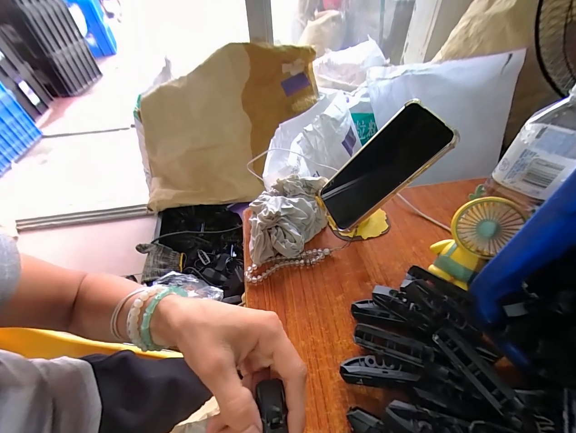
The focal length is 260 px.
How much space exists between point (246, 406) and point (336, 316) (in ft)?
0.516

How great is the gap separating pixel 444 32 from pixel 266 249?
1331 mm

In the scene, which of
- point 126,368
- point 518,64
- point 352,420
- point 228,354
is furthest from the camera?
point 518,64

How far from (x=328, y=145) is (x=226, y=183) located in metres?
0.372

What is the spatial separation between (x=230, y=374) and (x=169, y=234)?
0.665m

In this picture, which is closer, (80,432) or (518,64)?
(80,432)

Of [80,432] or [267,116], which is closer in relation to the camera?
[80,432]

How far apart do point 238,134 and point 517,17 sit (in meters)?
0.844

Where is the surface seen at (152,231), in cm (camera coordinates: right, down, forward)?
(-64.9, 7.3, 122.8)

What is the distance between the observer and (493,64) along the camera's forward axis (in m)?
0.699

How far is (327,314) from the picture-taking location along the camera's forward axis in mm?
295

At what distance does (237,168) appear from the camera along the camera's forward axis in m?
0.861

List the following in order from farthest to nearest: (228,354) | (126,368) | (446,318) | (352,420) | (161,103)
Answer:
1. (161,103)
2. (126,368)
3. (446,318)
4. (352,420)
5. (228,354)

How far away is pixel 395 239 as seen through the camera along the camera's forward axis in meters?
0.364

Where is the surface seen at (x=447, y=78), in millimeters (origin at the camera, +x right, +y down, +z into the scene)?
(450, -391, 724)

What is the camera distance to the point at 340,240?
0.367 m

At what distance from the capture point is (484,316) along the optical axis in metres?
0.267

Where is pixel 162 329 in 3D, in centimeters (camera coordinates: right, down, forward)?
(-10.7, 9.6, 21.8)

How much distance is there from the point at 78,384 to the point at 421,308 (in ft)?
1.275

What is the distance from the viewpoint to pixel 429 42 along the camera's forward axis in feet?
3.855

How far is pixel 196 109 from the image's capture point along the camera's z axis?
0.825 meters

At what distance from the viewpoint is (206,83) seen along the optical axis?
0.806m
